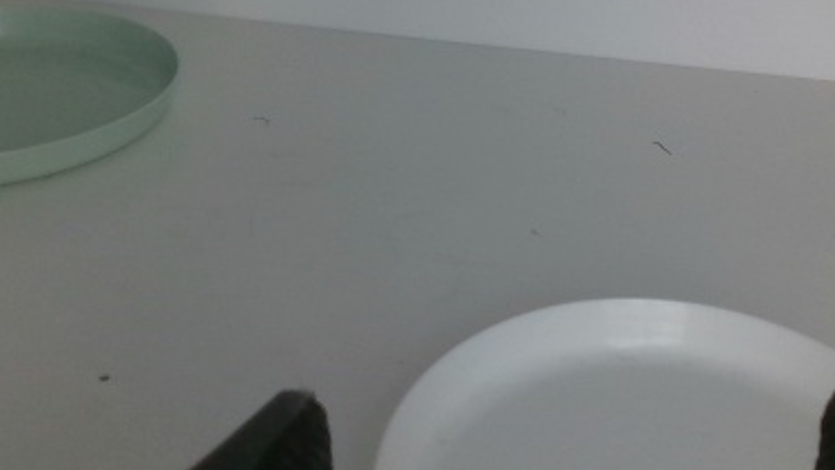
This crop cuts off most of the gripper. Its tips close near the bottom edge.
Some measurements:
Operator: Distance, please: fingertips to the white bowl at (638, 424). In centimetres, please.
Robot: The white bowl at (638, 424) is 24.8cm away.
